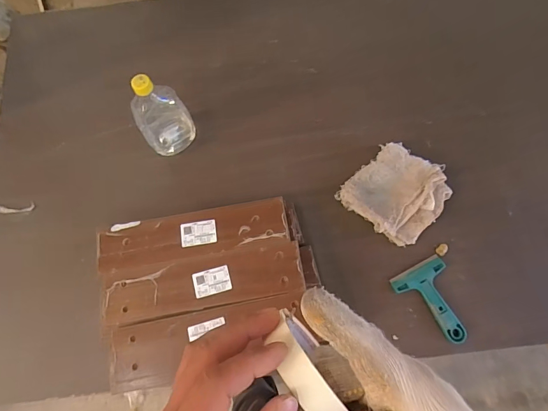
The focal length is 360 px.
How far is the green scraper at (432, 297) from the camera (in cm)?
64.4
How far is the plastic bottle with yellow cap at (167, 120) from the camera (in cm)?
67.6
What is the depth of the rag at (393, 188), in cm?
69.4
